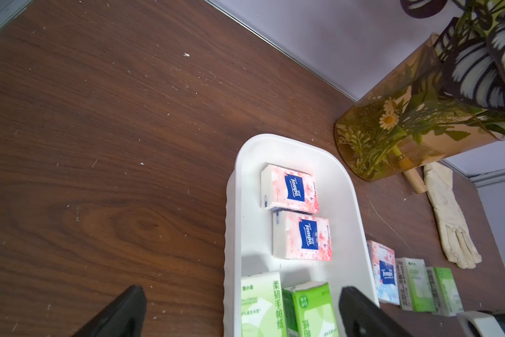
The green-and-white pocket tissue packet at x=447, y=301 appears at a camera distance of 31.8 cm.
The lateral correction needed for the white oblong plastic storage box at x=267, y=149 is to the right.
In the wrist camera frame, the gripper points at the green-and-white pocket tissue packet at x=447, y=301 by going down.
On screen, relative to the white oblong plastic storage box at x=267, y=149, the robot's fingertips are lower.
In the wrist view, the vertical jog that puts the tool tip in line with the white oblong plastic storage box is 1.8 cm up.
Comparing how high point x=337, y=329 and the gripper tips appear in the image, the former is lower.
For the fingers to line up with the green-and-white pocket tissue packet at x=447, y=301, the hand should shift 34.1 cm to the right.
